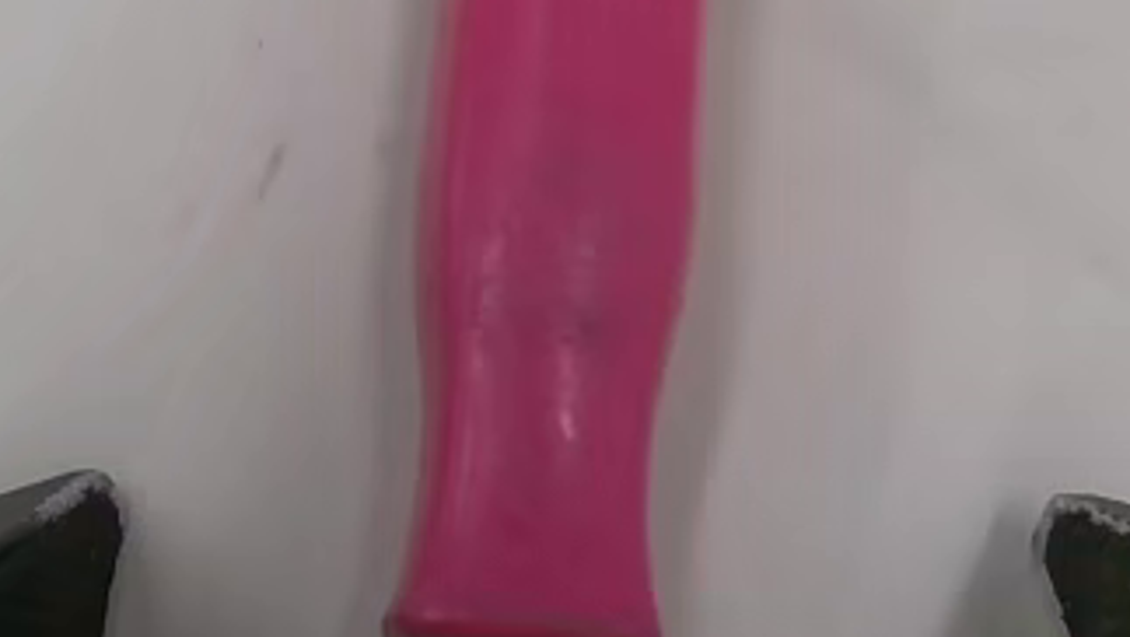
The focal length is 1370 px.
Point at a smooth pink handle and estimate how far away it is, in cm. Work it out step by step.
Pixel: (558, 215)
Edges: (434, 117), (692, 136)
Size in pixels = √((692 − 434)² + (136 − 117)²) = 259 px
Physical size ≈ 1.9 cm
Distance = focal length × physical size / size in pixels = 1370 × 1.9 / 259 = 10.1 cm
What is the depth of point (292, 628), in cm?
9.8
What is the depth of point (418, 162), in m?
0.110
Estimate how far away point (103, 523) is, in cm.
9.6
